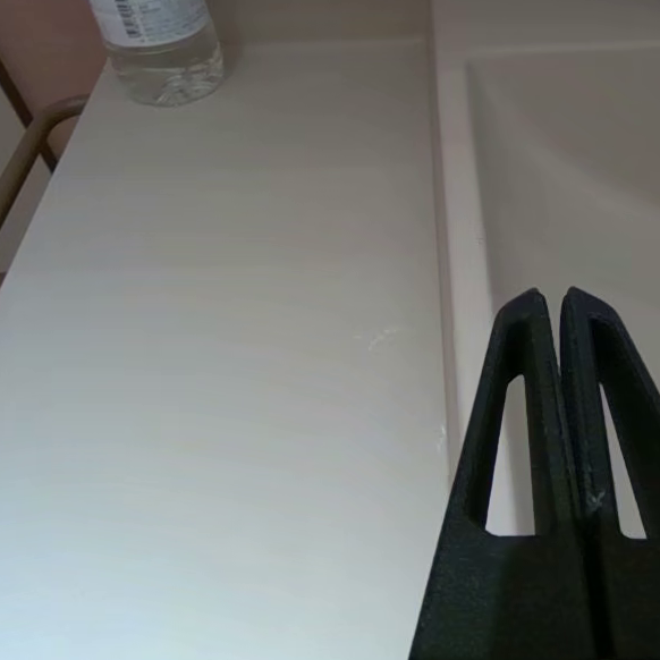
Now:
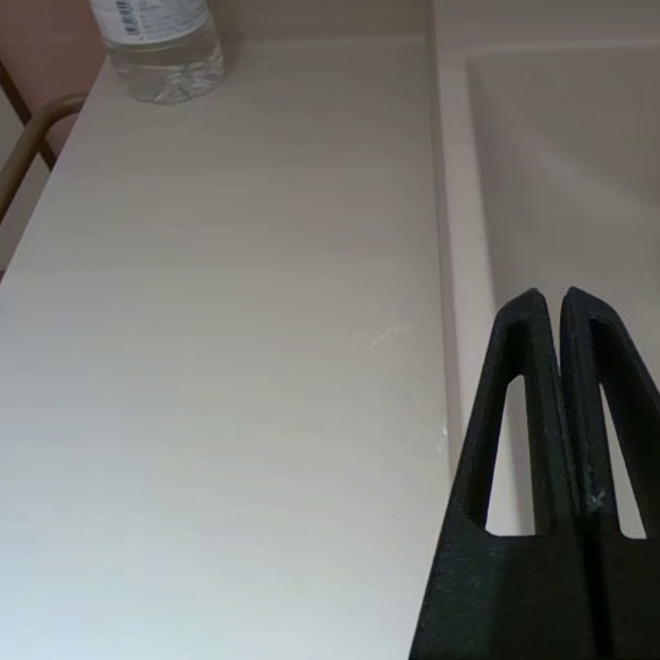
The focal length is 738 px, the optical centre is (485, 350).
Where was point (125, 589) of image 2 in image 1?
[125, 589]
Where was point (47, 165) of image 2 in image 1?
[48, 167]
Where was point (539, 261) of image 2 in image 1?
[540, 263]
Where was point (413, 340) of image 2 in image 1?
[412, 342]
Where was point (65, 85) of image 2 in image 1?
[66, 88]
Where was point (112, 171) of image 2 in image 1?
[113, 174]
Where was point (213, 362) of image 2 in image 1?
[213, 363]
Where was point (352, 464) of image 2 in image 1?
[351, 465]
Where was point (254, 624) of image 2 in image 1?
[254, 624]
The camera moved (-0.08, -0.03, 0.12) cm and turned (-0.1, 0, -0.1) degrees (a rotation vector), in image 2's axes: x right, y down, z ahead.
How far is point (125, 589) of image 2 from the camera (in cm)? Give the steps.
In image 1: (125, 589)
Lens distortion: small
Without the rotation = (125, 589) rotated by (0.1, 0, 0.1) degrees = (125, 587)
Disparity in y = 587 - 589 = -2 px, too small to triangulate
Depth by eye ≈ 27.0 cm
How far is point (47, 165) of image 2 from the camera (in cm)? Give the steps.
In image 1: (48, 167)
Lens distortion: small
Without the rotation = (48, 167) rotated by (0.1, 0, 0.1) degrees = (48, 165)
Disparity in x = 48 - 47 = 1 px, too small to triangulate
Depth by eye ≈ 49.2 cm
